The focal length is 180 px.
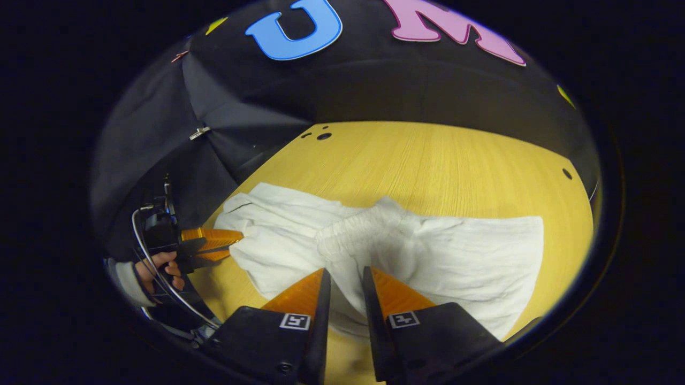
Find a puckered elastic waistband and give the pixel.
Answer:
(348, 235)

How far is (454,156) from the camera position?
0.32m

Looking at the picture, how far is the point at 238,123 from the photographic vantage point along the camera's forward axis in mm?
634

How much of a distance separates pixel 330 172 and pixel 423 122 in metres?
0.37

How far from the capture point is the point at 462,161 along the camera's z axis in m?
0.30

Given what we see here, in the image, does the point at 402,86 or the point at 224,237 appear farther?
the point at 402,86

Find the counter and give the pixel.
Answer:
(428, 161)

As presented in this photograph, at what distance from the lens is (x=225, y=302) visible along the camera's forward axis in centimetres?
18.5

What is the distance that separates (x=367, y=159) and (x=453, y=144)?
0.765 feet

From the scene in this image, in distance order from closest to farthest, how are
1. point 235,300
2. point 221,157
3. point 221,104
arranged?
point 235,300 → point 221,104 → point 221,157

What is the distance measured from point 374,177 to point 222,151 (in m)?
0.86

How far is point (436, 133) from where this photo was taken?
1.328 feet

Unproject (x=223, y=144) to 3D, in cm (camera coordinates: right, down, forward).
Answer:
(-64.0, -31.7, 71.0)

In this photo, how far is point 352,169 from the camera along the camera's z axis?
0.37m

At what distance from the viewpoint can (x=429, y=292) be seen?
0.13 metres

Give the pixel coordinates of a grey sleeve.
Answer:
[126, 280]

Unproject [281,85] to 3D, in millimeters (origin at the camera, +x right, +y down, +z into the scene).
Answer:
(-223, -452, 459)

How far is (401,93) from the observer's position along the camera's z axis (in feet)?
1.33

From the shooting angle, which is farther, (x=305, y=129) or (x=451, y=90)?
(x=305, y=129)

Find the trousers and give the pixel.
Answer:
(428, 256)

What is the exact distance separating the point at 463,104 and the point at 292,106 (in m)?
0.59
